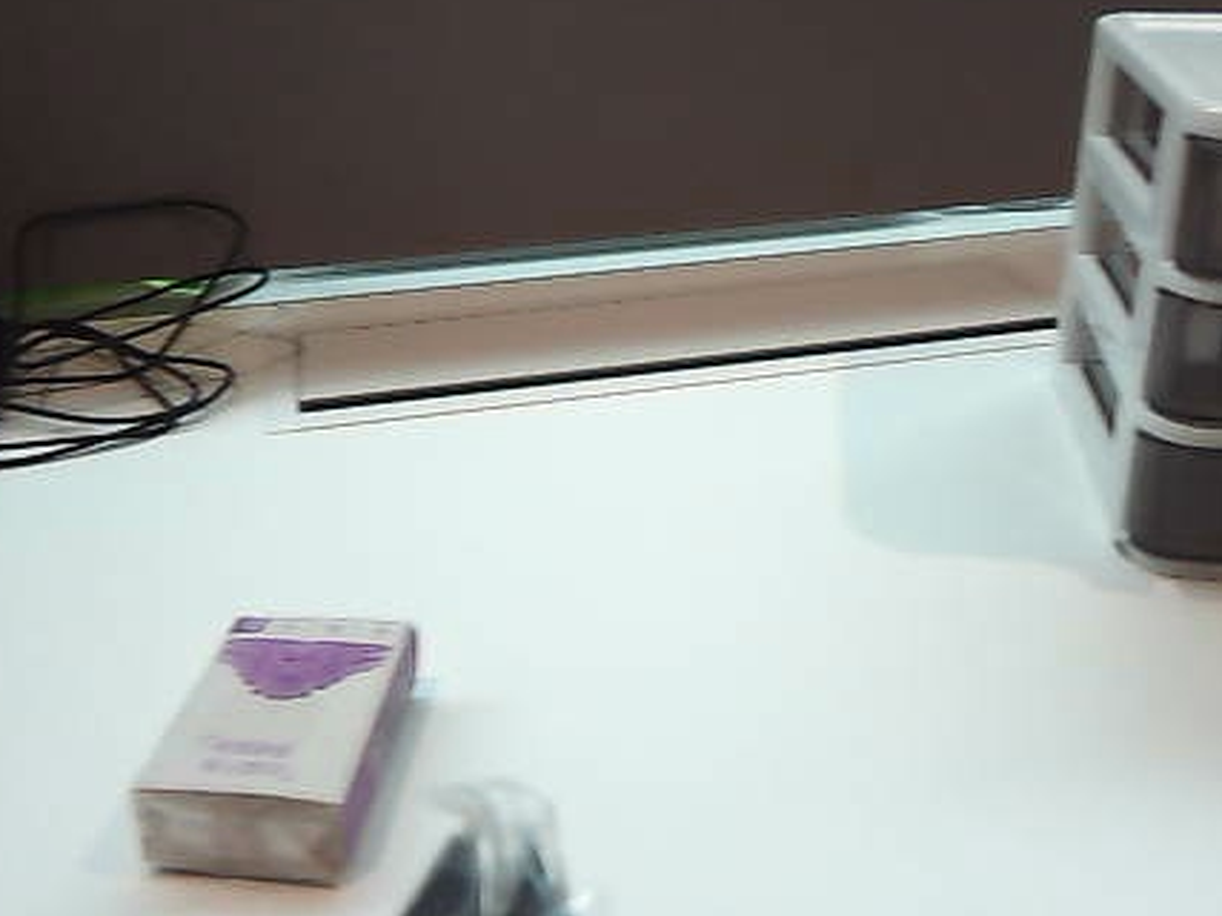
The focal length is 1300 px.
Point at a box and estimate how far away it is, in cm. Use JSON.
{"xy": [258, 782], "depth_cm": 32.3}
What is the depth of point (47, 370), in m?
0.597
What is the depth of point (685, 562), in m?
0.454
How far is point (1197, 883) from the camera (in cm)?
32.4
